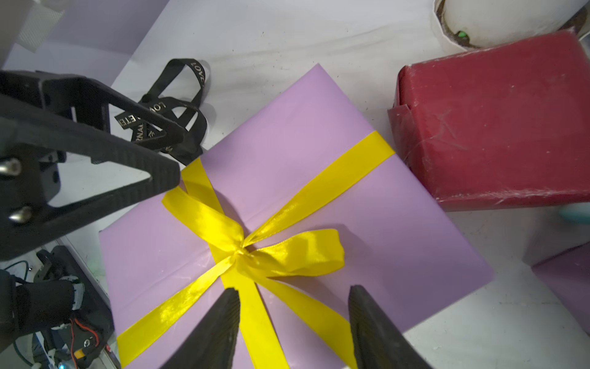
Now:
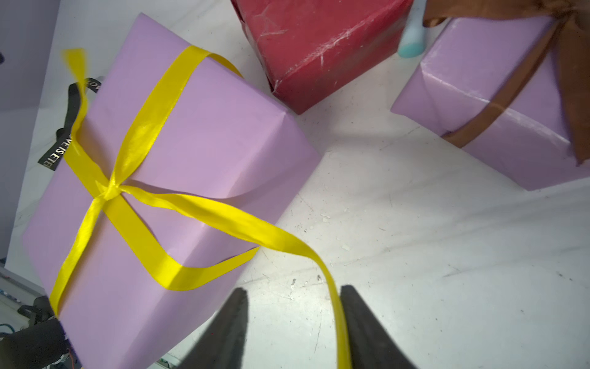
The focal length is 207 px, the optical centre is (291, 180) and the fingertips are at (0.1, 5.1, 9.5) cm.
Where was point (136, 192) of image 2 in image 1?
[290, 293]
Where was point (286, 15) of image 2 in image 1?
[471, 133]
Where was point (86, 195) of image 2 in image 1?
[197, 241]
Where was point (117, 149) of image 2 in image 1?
[252, 214]
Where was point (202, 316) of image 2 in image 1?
out of view
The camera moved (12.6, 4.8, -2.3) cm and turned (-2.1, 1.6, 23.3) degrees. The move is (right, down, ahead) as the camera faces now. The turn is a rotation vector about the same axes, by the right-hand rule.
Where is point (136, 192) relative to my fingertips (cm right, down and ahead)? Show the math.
Same point in image 1: (290, 293)
Lens distortion: small
Without the rotation = (290, 293) rotated by (2.1, -1.6, -23.3) degrees = (327, 276)
Shift in x = 327 − 136 = 191 px
Pixels from centre = 327 − 291 = 36 px
Depth = (focal length × move right − pixels from centre × move ahead) ÷ shift = (207 × 12.6 − 36 × (-2.3)) ÷ 191 = (2608.2 − (-82.8)) ÷ 191 = 2691 ÷ 191 = 14.1 cm
Right of the camera = (x − centre x) × depth ÷ focal length = (136 − 291) × 14.1 ÷ 207 = -10.6 cm
Down from the camera = (y − centre y) × depth ÷ focal length = (192 − 180) × 14.1 ÷ 207 = 0.8 cm
From the fingertips = (right, down, depth) − fingertips = (-10.6, 0.8, 14.1) − (0.1, 5.1, 9.5) = (-10.7, -4.3, 4.6) cm
Between the fingers? no
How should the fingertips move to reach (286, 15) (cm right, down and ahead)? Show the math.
Same point in image 1: (471, 133)
Lens distortion: small
Without the rotation = (471, 133) rotated by (2.1, -1.6, -23.3) degrees = (430, 60)
Shift in x = 430 − 286 = 144 px
Pixels from centre = 430 − 291 = 139 px
Depth = (focal length × move right − pixels from centre × move ahead) ÷ shift = (207 × 12.6 − 139 × (-2.3)) ÷ 144 = (2608.2 − (-319.7)) ÷ 144 = 2927.9 ÷ 144 = 20.3 cm
Right of the camera ≈ -0.5 cm
Down from the camera ≈ -15.1 cm
From the fingertips = (right, down, depth) − fingertips = (-0.5, -15.1, 20.3) − (0.1, 5.1, 9.5) = (-0.6, -20.2, 10.8) cm
Between the fingers? no
